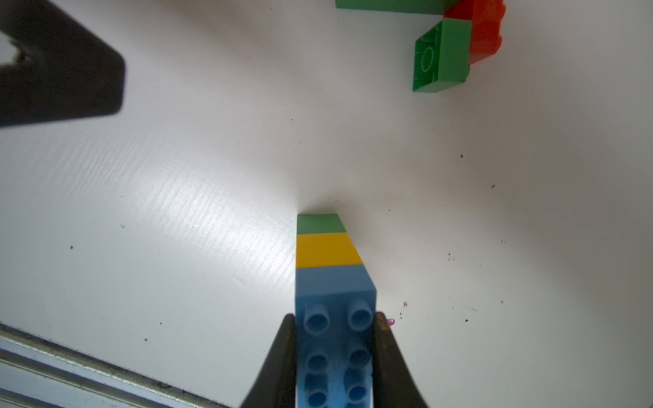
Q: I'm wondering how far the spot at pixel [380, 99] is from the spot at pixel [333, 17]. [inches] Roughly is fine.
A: I get 2 in.
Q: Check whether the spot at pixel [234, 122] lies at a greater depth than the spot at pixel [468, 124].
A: nope
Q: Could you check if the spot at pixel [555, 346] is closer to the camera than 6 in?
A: nope
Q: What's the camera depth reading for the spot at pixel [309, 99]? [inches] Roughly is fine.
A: It's about 6 in away.
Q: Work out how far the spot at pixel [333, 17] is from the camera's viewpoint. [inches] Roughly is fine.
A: Close to 6 in.
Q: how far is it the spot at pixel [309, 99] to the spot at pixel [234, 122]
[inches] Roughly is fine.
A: Around 2 in, point to point.
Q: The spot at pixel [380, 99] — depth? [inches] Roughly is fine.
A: The spot at pixel [380, 99] sits about 7 in away.
